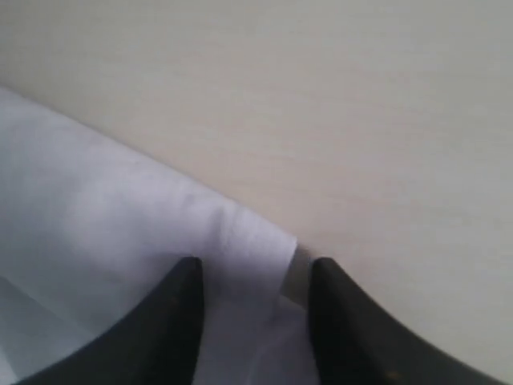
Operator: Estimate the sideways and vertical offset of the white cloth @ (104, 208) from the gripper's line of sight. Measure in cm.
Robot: Move the gripper 5 centimeters to the left and 2 centimeters up.
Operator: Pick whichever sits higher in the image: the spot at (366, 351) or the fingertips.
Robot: In the image, the fingertips appear higher than the spot at (366, 351).
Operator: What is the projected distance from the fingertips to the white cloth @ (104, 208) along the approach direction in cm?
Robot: Roughly 2 centimeters ahead of the tips.
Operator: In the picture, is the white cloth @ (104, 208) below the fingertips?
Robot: No.
